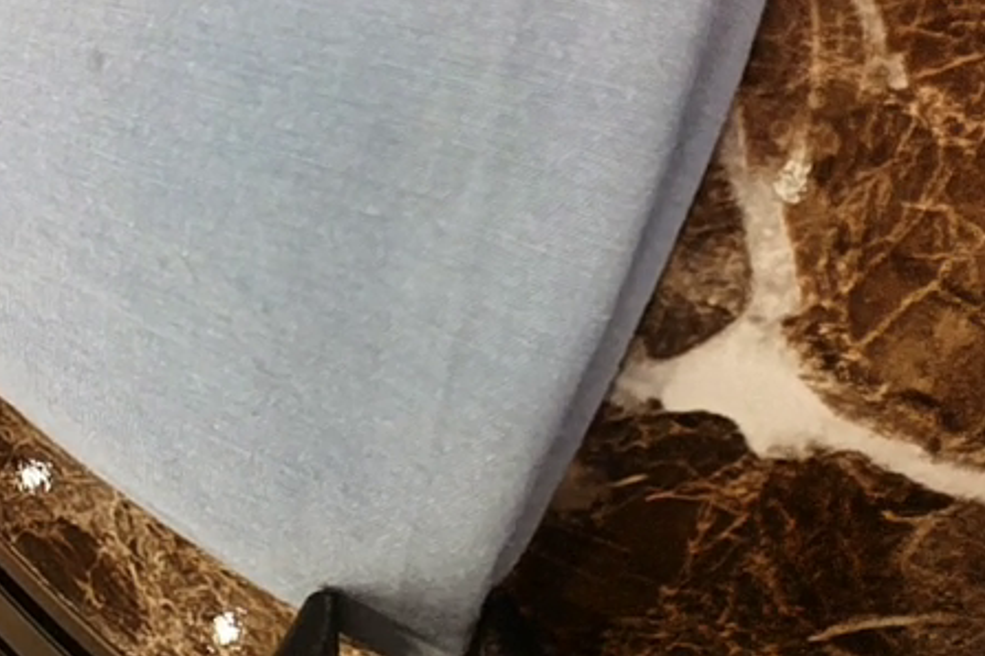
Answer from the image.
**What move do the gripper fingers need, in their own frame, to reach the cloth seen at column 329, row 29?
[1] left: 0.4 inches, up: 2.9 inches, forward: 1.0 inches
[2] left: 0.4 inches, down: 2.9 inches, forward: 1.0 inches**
1

